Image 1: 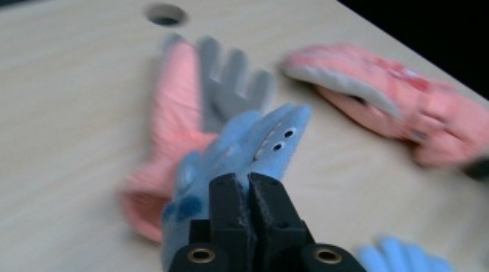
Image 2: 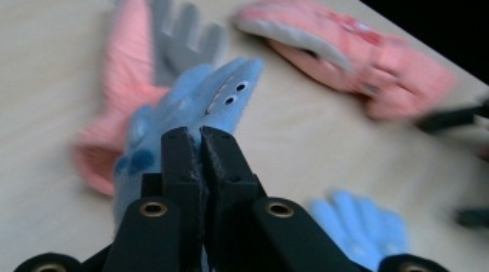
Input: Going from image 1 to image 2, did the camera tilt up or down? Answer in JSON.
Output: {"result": "down"}
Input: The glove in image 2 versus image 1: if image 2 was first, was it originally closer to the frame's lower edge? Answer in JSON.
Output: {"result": "no"}
